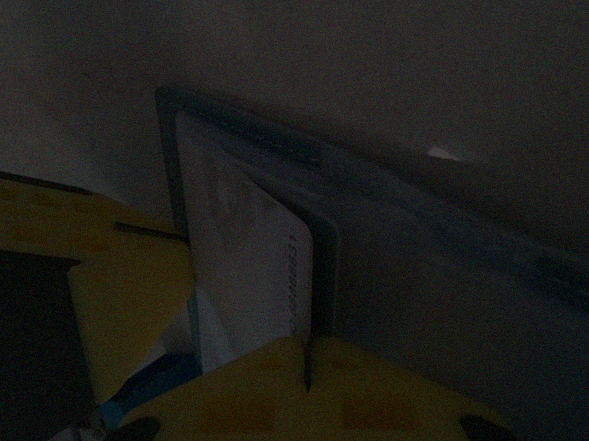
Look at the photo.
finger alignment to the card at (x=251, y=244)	12 mm left, 16 mm up
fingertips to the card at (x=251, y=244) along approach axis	18 mm
